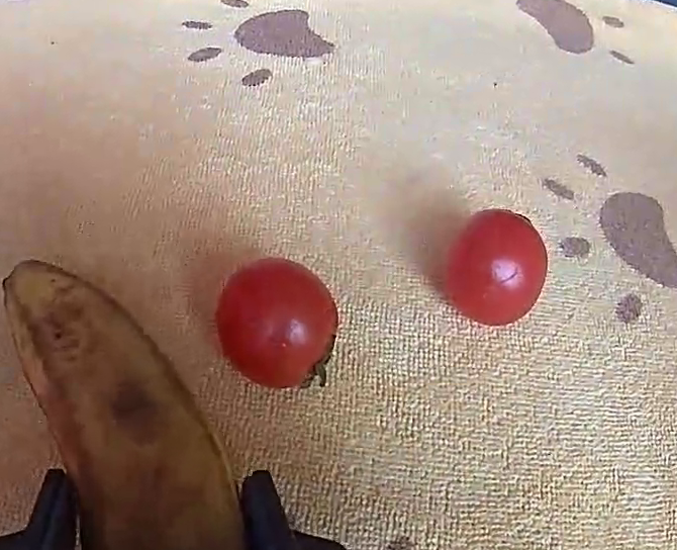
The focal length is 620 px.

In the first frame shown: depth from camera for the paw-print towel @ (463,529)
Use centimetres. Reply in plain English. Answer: As far as I can tell, the paw-print towel @ (463,529) is 13.4cm from the camera.
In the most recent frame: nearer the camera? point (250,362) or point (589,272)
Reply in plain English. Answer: Of point (589,272) and point (250,362), the one nearer the lens is point (250,362).
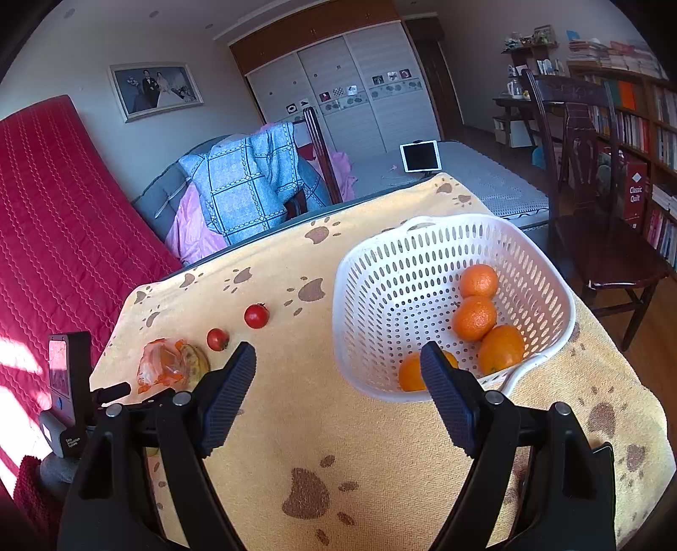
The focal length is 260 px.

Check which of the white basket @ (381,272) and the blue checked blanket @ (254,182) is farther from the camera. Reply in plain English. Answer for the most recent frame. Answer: Comparing how far the white basket @ (381,272) and the blue checked blanket @ (254,182) are from the camera, the farther is the blue checked blanket.
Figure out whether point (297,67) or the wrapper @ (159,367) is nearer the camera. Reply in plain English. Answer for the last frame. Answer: For the wrapper @ (159,367) versus point (297,67), closer to the camera is the wrapper @ (159,367).
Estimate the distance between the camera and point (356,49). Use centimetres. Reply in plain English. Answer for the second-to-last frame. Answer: The camera is separated from point (356,49) by 24.7cm.
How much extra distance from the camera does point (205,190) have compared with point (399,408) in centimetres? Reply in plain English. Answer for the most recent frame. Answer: The distance from the camera to point (205,190) exceeds that to point (399,408) by 58.1cm.
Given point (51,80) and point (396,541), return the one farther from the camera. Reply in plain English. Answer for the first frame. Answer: Looking at point (51,80) and point (396,541), the one further back is point (51,80).
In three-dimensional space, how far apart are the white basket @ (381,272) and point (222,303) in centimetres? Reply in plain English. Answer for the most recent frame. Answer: The estimated distance from point (222,303) to the white basket @ (381,272) is 27.0cm.
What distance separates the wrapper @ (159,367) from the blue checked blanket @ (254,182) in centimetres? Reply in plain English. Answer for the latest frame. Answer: distance from the wrapper @ (159,367) to the blue checked blanket @ (254,182) is roughly 57.6cm
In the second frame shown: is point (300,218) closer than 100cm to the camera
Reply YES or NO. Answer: YES.
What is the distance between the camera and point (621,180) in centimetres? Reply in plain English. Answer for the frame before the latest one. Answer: Along the camera's viewing axis, point (621,180) is 22.1cm out.
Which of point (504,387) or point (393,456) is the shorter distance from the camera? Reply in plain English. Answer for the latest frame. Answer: Measured from the camera, the closer of point (504,387) and point (393,456) is point (504,387).
